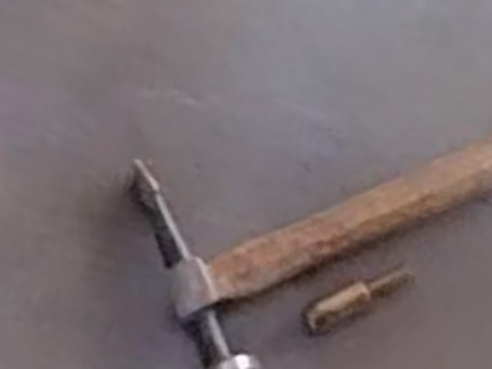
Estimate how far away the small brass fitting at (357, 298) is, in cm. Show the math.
Opposite edges: (303, 325), (409, 272)
Real size ≈ 6.7 cm
Size in the image = √((409 − 303)² + (325 − 272)²) = 119 px
Focal length ≈ 1060 px
Depth = focal length × real size / size in the image = 1060 × 6.7 / 119 = 59.7 cm
